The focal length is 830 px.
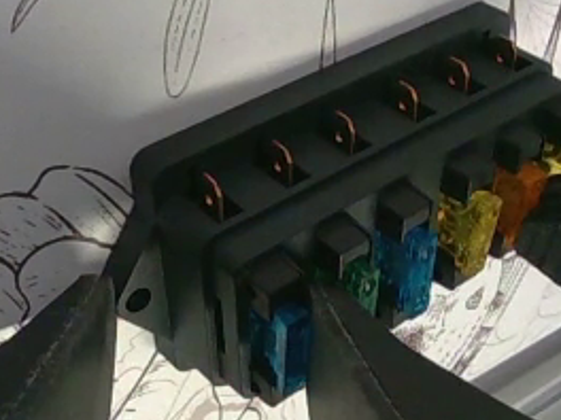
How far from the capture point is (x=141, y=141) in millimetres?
143

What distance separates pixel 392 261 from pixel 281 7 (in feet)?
0.166

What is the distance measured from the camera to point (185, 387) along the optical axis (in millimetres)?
188

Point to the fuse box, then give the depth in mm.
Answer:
(355, 183), 149 mm

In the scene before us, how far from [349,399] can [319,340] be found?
0.026 metres

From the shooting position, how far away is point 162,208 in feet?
0.472

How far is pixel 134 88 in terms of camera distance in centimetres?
13.7

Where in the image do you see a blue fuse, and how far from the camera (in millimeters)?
[279,344], 139 millimeters

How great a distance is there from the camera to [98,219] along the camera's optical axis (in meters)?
0.146

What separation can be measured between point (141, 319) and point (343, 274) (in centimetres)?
4.1

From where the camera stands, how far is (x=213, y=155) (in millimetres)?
146

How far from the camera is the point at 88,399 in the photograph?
0.117m

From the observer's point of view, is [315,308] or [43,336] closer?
[43,336]

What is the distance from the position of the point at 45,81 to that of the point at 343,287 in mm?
60

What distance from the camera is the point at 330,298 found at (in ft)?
0.426

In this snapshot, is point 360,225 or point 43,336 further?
point 360,225

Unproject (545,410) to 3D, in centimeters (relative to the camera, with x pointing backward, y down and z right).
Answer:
(-36.3, 8.5, 11.1)

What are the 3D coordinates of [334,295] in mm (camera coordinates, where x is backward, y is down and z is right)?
(-131, 13, 8)
